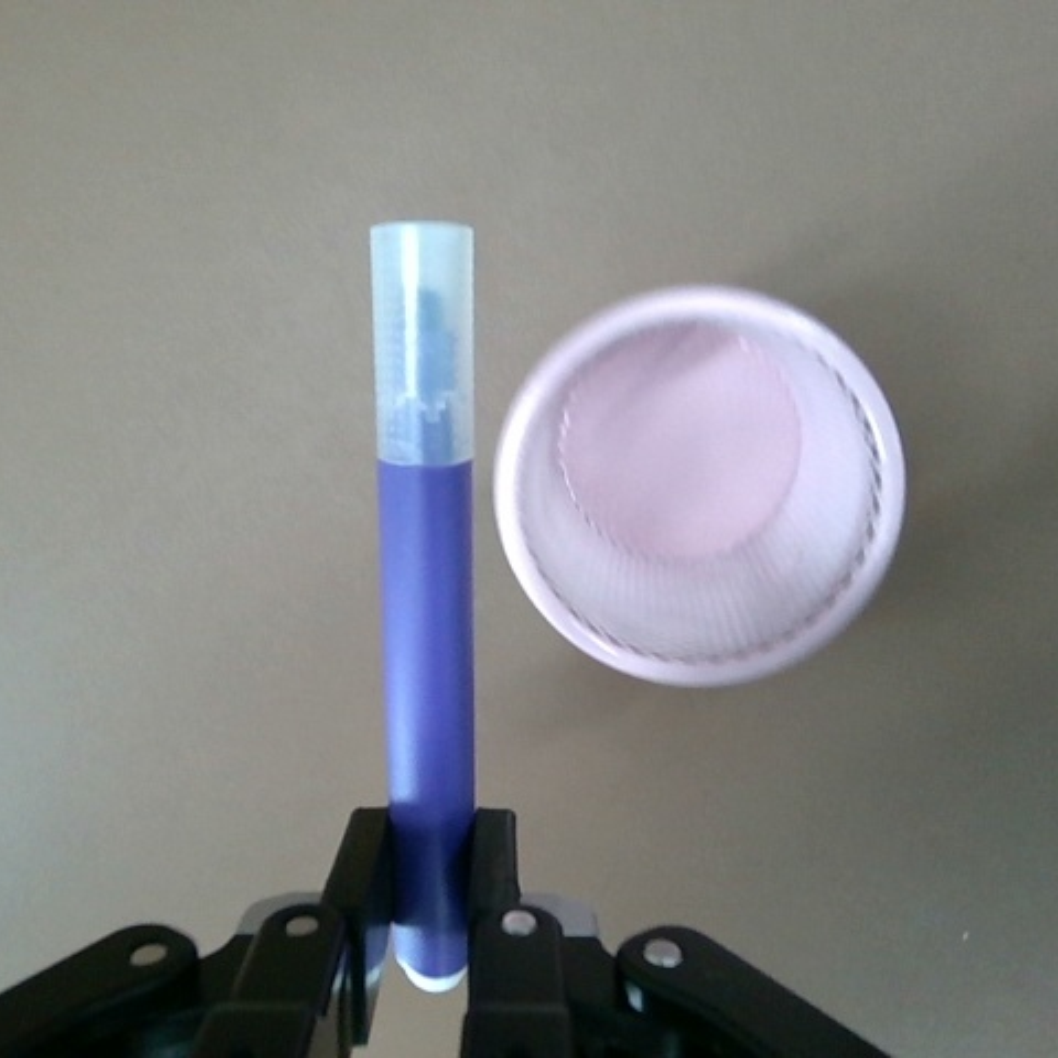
Hey, how wide's the purple pen? Tell me briefly.

A grasp on the purple pen requires a jaw opening of about 1.5 centimetres.

What's the span of the purple pen along its longest direction? Tell me briefly.

The longest side of the purple pen is approximately 13.2 centimetres.

Along the viewing direction, how far away is the purple pen? Tell me briefly.

The depth of the purple pen is 13.3 centimetres.

